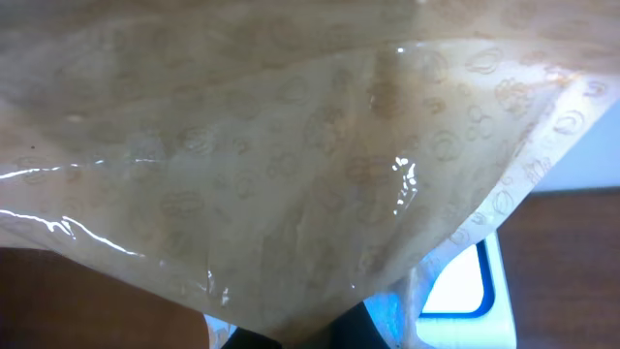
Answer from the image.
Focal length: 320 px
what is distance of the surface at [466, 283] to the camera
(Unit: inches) It's roughly 7.8 inches from the lens.
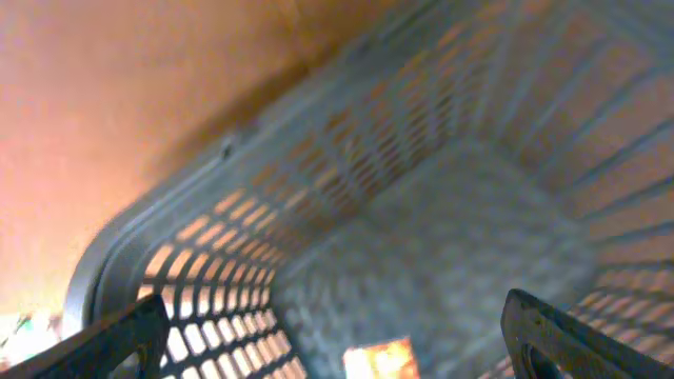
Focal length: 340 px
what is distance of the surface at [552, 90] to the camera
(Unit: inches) It's roughly 11.6 inches from the lens.
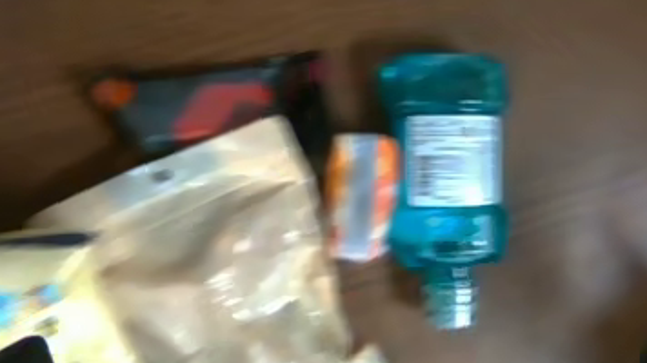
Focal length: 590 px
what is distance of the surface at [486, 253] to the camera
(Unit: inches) It's roughly 14.6 inches from the lens.
